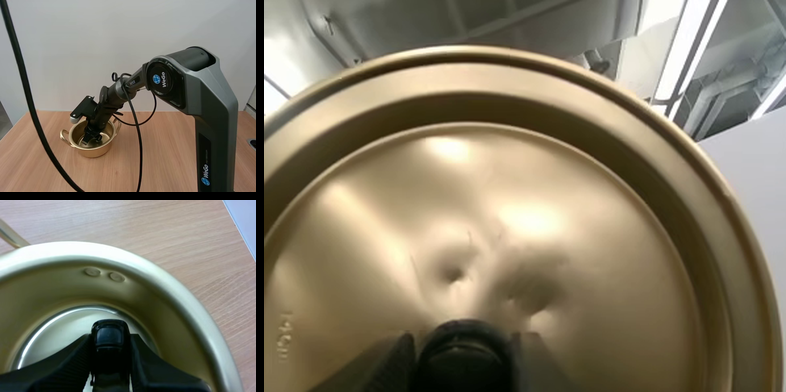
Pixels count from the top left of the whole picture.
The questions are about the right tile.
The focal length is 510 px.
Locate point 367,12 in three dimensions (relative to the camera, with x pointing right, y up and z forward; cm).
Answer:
(-63.6, 73.8, 208.9)

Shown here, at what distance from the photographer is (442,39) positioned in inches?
90.66

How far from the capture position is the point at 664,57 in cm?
315.2

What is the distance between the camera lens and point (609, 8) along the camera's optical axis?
2.416 metres

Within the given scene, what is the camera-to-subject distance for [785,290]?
456 millimetres

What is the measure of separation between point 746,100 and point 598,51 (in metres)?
2.396

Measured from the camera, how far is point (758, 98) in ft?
15.426

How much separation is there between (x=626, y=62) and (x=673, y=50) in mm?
432

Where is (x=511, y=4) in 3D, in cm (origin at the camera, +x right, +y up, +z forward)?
(-5.7, 81.9, 223.9)

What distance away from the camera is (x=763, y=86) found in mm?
4575

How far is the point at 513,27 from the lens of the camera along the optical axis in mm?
2355

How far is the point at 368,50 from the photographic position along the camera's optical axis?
88.50 inches

